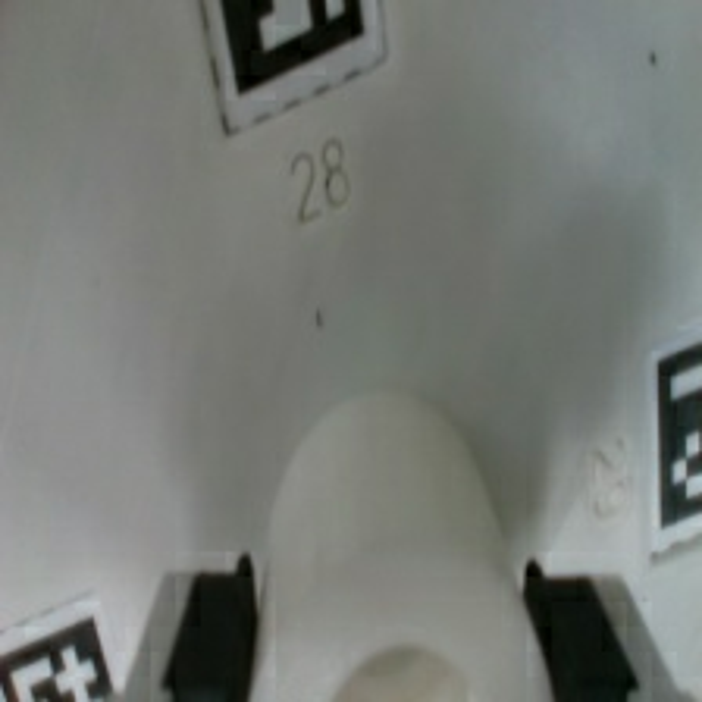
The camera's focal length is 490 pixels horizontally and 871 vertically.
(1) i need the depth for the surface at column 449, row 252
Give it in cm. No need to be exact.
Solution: 9
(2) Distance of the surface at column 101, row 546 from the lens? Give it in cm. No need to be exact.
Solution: 10
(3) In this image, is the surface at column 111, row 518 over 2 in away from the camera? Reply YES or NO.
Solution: YES
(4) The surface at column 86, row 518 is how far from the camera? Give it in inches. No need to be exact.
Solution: 4
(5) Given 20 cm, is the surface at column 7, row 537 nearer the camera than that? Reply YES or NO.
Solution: YES
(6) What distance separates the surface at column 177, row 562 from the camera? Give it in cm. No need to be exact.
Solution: 10
